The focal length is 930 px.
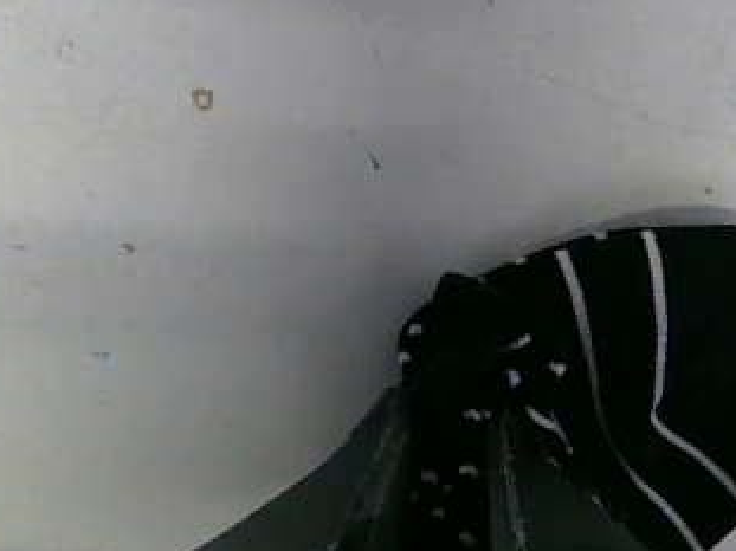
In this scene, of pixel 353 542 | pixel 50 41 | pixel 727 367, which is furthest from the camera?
pixel 727 367

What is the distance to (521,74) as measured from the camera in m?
0.13

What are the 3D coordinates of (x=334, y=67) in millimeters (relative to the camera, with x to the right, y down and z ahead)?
(-4, -28, 125)

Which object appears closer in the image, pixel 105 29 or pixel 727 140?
pixel 105 29

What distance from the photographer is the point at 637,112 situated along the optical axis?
0.14 metres

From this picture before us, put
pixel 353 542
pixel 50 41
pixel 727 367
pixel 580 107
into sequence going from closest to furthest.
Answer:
pixel 353 542, pixel 50 41, pixel 580 107, pixel 727 367

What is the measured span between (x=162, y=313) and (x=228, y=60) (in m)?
0.04

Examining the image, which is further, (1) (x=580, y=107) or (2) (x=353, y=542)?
(1) (x=580, y=107)

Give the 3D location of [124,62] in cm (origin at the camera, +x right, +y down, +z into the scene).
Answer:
(-2.9, -2.6, 11.9)

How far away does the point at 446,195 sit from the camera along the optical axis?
13.9 cm

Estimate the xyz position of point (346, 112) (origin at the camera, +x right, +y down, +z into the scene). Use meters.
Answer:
(-0.003, -0.022, 0.129)

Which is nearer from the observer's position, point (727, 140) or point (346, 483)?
point (346, 483)

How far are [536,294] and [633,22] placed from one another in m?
0.04

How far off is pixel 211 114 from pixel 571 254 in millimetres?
59

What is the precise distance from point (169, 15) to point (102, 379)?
5.3 centimetres

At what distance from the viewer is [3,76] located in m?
0.12

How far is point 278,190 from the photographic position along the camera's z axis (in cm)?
13.2

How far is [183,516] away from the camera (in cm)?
15.5

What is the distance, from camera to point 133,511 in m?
0.15

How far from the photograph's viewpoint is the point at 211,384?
0.14 m

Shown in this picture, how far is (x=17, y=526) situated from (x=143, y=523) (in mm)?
18

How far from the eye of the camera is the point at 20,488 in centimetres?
14.4

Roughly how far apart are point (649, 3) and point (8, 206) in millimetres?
92
